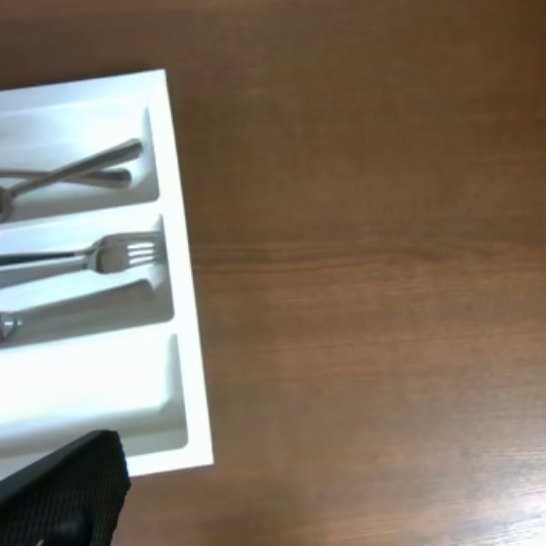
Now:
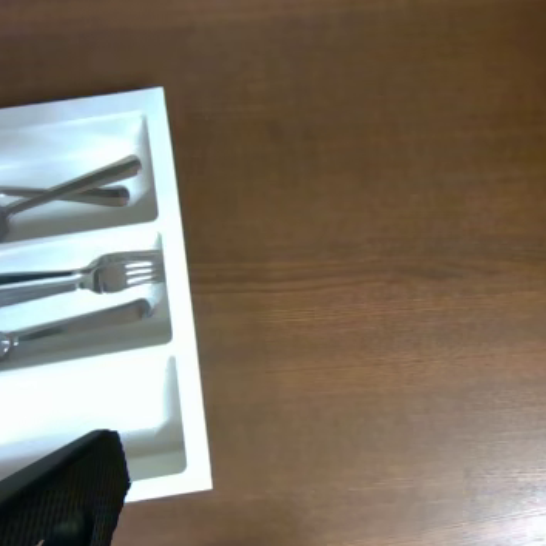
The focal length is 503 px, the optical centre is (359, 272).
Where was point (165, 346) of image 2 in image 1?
[167, 324]
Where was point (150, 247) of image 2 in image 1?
[151, 228]
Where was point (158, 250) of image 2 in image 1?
[159, 231]
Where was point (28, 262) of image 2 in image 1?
[32, 243]
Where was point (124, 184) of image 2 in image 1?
[126, 166]
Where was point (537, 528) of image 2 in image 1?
[534, 505]
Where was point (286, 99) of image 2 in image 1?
[286, 83]
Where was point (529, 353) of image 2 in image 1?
[526, 334]
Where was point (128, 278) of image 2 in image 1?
[130, 259]
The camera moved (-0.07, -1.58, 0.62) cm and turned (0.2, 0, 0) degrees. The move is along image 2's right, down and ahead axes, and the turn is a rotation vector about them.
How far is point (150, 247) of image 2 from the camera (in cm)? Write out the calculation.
Match in image 1: (151, 228)
Lens distortion: small
Without the rotation = (151, 228) rotated by (-0.2, 0, 0) degrees = (151, 230)
Shift in y = 230 − 247 = -17 px
Pixels from centre = 230 − 272 = -42 px
Depth = (focal length × move down − pixels from centre × move ahead) / shift = (503 × (-1.58) − (-42) × 0.62) / (-17) = (-794.74 − (-26.04)) / (-17) = -768.7 / (-17) = 45.2 cm
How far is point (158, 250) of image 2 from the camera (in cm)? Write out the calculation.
Match in image 1: (159, 231)
Lens distortion: small
Without the rotation = (159, 231) rotated by (-0.2, 0, 0) degrees = (159, 233)
Shift in y = 233 − 250 = -17 px
Pixels from centre = 233 − 272 = -39 px
Depth = (focal length × move down − pixels from centre × move ahead) / shift = (503 × (-1.58) − (-39) × 0.62) / (-17) = (-794.74 − (-24.18)) / (-17) = -770.56 / (-17) = 45.3 cm
